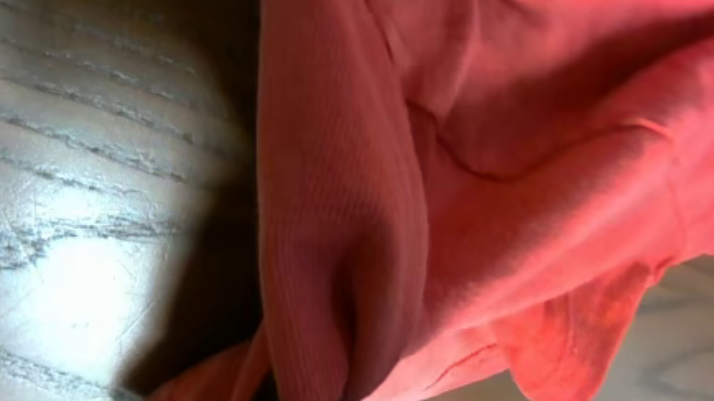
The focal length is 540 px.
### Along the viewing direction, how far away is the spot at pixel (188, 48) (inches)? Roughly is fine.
The depth is 5in.

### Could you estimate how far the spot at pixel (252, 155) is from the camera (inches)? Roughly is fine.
Estimated at 5in.

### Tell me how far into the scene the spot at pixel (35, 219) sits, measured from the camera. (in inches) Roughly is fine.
Its depth is about 5in.

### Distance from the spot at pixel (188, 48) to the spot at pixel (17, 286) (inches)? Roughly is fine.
approx 3in

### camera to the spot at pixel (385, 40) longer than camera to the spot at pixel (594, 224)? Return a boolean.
false

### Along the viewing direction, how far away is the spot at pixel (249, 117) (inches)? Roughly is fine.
It's roughly 5in from the lens.

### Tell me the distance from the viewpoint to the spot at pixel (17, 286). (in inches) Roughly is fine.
5in, roughly.

